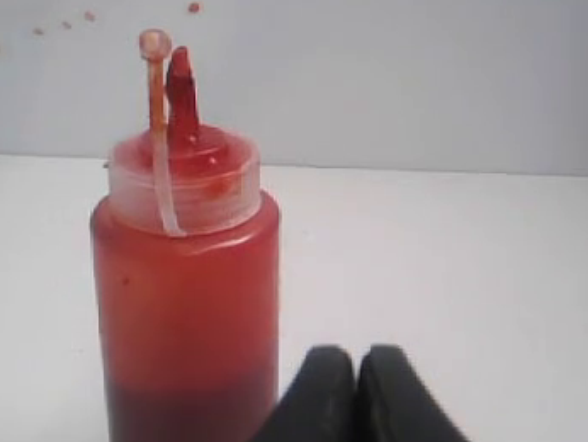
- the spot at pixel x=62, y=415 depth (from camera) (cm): 43.9
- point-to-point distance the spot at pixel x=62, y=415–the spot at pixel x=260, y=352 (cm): 16.1
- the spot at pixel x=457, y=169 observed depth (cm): 73.3
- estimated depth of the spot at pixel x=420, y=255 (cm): 59.6
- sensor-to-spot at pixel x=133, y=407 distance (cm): 32.5
